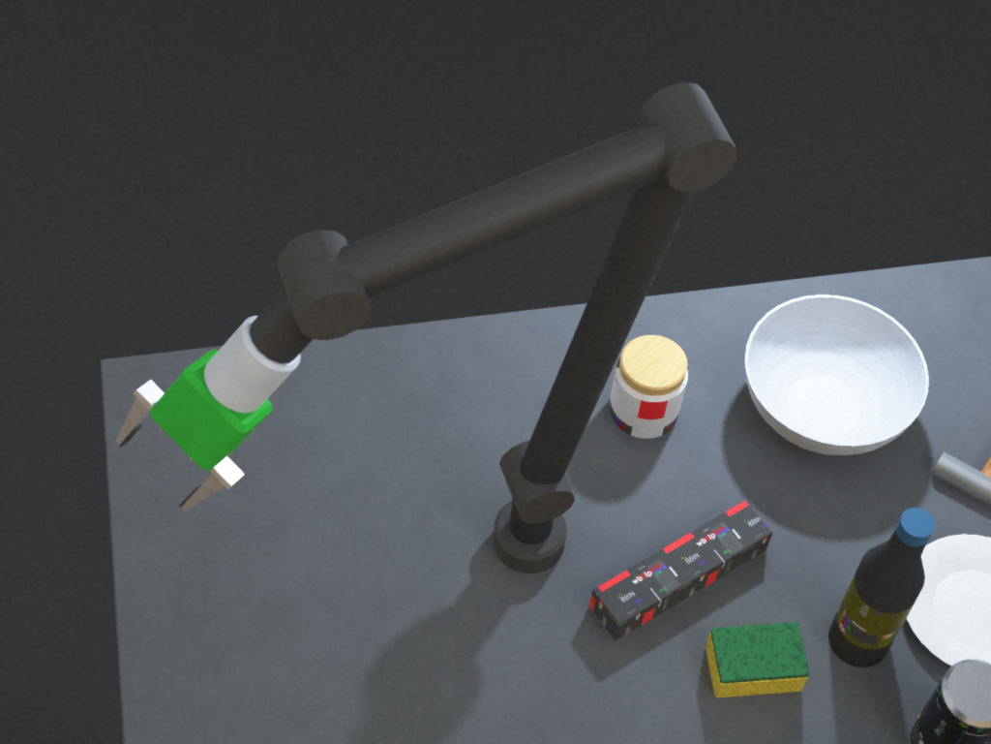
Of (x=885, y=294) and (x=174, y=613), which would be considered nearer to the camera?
(x=174, y=613)

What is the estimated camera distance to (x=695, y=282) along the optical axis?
9.981 ft

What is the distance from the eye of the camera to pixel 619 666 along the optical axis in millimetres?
1642

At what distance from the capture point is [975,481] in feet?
5.754

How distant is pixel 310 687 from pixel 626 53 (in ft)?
6.653

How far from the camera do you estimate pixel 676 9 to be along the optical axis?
344.3 centimetres

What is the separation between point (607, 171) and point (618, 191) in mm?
20

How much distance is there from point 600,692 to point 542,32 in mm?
2016

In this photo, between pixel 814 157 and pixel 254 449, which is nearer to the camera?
pixel 254 449

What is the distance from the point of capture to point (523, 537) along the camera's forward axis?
1.665 m

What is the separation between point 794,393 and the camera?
183.1 cm

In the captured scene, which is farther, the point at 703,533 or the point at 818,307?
the point at 818,307

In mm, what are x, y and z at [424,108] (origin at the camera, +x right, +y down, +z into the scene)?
(-136, -503, 3252)

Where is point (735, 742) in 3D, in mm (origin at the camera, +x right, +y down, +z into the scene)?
(227, 349, 1603)

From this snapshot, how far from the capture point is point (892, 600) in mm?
1540

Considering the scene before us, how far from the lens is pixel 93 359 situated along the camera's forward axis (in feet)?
9.459

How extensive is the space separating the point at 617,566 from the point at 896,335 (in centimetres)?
39.8
